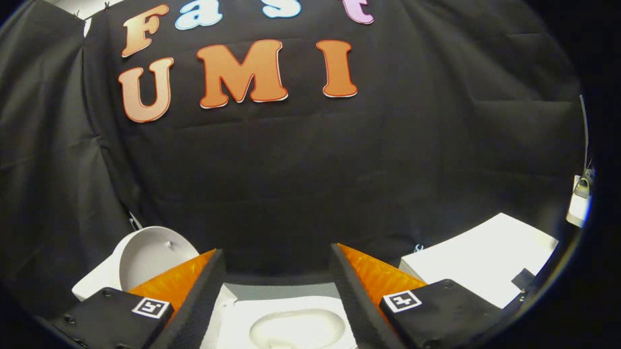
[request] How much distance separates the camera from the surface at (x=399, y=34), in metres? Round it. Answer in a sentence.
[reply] The surface at (x=399, y=34) has a depth from the camera of 0.96 metres.
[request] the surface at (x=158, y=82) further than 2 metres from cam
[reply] no
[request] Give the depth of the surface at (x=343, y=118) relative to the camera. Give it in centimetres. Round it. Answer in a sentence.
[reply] The surface at (x=343, y=118) has a depth from the camera of 101 centimetres.
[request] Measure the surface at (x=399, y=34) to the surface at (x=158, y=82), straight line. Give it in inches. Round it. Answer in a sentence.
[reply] The actual distance between the surface at (x=399, y=34) and the surface at (x=158, y=82) is close to 54 inches.
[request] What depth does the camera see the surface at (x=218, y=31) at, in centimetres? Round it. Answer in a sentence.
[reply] Relative to the camera, the surface at (x=218, y=31) sits at a depth of 78 centimetres.
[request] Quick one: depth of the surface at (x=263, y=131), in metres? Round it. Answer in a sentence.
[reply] The distance from the camera to the surface at (x=263, y=131) is 0.96 metres.
